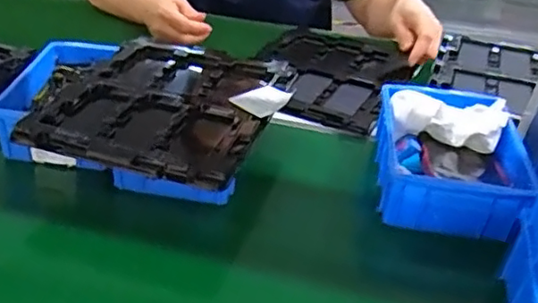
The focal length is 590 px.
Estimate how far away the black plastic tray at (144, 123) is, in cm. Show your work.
Opposite edges: (48, 81), (263, 130)
Real size: about 24.1 cm
Size in pixels = sqrt((263 - 48)^2 + (130 - 81)^2) = 221 px
Depth = focal length * real size / size in pixels = 590 * 24.1 / 221 = 64.3 cm
